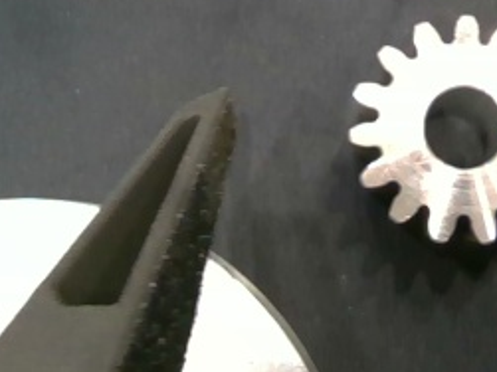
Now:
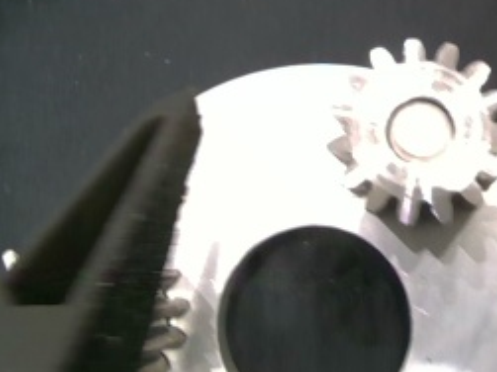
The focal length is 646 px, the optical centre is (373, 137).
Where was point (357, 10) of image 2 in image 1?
[41, 116]
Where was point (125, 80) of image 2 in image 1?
out of view
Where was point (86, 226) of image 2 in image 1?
on the gripper
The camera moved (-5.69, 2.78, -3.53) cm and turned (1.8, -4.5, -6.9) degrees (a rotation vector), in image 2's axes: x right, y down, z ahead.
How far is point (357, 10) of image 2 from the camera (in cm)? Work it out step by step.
In image 1: (41, 116)
Lens distortion: small
Without the rotation = (41, 116) rotated by (-1.8, 4.5, 6.9) degrees = (107, 101)
Disparity in x = 107 - 357 = -250 px
Pixels from centre = 107 - 373 = -266 px
Depth = (focal length * move right - pixels from centre * move ahead) / disparity = (646 * (-5.69) - (-266) * (-3.53)) / (-250) = (-3675.74 - 938.98) / (-250) = -4614.72 / (-250) = 18.5 cm
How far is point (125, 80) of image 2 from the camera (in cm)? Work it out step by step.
In image 1: out of view, so can't triangulate
Estimated depth ~ 18.6 cm
